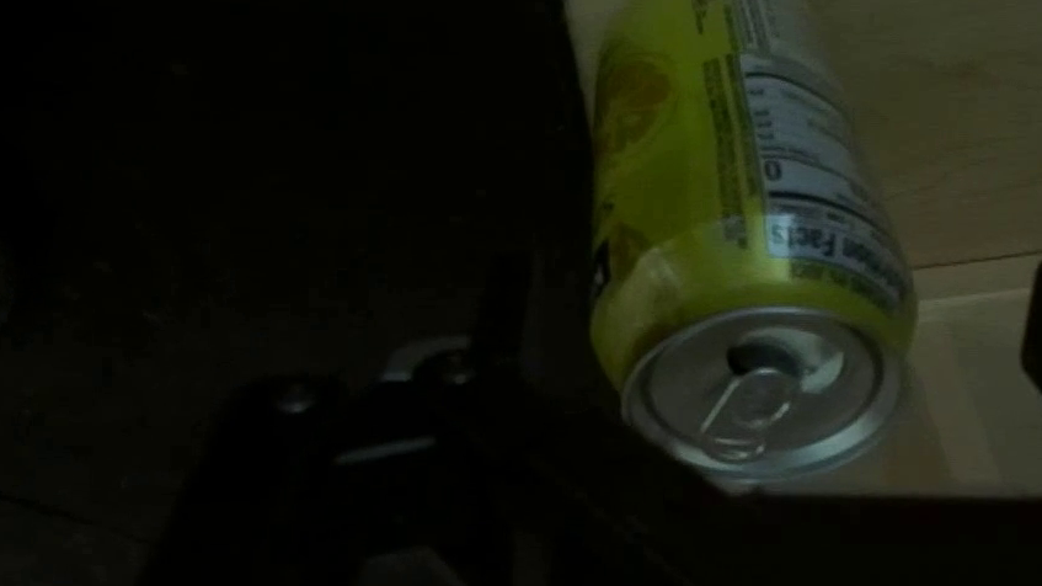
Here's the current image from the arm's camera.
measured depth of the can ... 15.9 centimeters.
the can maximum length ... 12.4 centimeters.
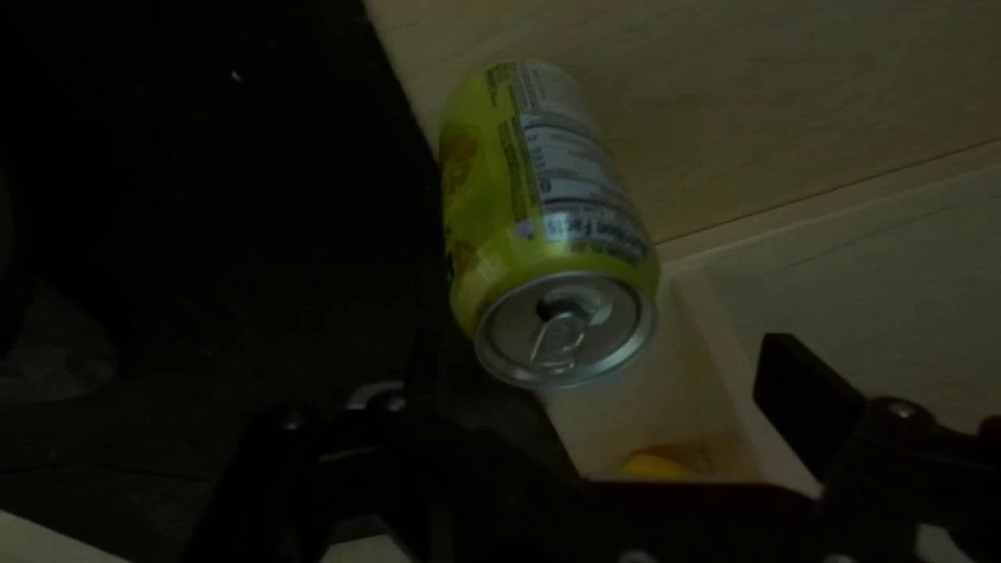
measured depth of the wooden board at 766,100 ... 25.6 centimeters.
